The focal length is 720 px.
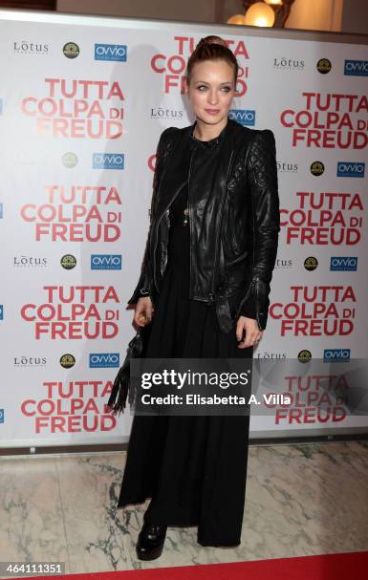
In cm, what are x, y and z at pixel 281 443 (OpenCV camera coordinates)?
(45, 71, 335)

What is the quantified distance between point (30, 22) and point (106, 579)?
6.70 ft

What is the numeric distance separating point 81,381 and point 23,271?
0.53 meters

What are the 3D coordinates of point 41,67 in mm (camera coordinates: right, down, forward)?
(-559, -875, 2844)

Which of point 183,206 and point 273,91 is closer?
point 183,206

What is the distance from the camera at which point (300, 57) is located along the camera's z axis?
3036 millimetres

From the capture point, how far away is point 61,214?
2.96 m

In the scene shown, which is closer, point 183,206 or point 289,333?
point 183,206

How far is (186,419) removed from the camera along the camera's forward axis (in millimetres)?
2356

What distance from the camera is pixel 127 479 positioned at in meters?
2.49

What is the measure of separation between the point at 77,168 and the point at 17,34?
21.9 inches

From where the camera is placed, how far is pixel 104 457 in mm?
3153

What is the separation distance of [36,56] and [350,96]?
4.32 ft

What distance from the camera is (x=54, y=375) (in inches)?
121

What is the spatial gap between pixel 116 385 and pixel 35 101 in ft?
3.84

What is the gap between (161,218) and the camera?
7.61 ft

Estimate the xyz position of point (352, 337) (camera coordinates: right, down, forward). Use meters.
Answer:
(0.77, 0.22, 3.31)

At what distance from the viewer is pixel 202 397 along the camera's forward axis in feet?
7.88

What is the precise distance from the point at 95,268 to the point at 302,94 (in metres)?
1.14

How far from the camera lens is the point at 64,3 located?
6616 mm
